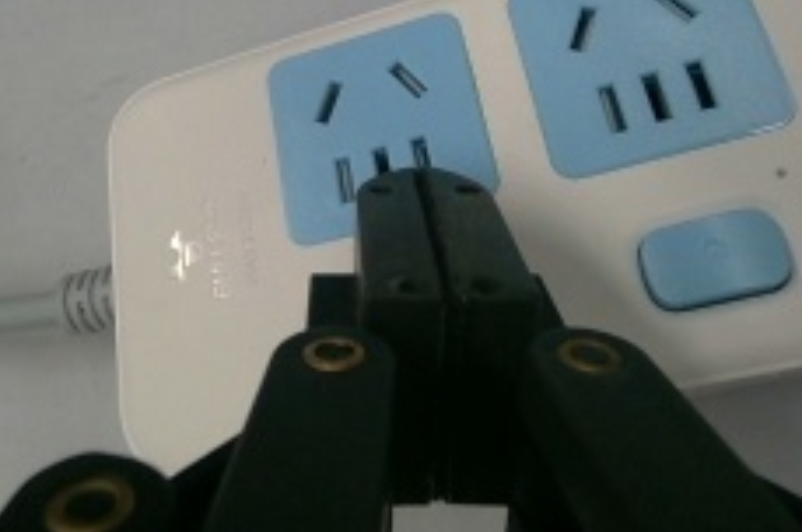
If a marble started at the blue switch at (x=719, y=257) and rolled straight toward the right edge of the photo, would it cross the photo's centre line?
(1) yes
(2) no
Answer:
2
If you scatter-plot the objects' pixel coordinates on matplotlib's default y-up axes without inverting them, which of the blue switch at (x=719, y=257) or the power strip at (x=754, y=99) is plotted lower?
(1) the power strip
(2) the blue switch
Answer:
1
